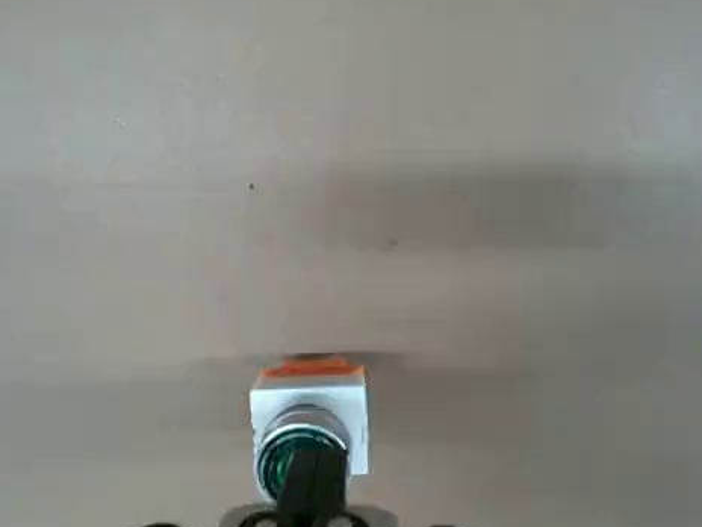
[request] The point at (232, 31) is how far from the camera? In inches, please. Reply in plain English.
[reply] About 8.4 inches from the camera.
[request] distance camera the green button switch at (304, 436)
In inches, please. Reply in plain English.
[reply] The depth is 6.6 inches.
[request] Where along the depth axis is the point at (506, 288), counting from the camera? In inches, please. Reply in plain English.
[reply] 8.9 inches, roughly.
[request] How far are the point at (232, 31) and the green button switch at (304, 436) from each other? In inches, please. Reply in plain English.
[reply] Roughly 5.6 inches.
[request] Where along the depth axis is the point at (472, 361), counting from the camera? In inches, please. Reply in plain English.
[reply] The point at (472, 361) sits about 9.1 inches away.
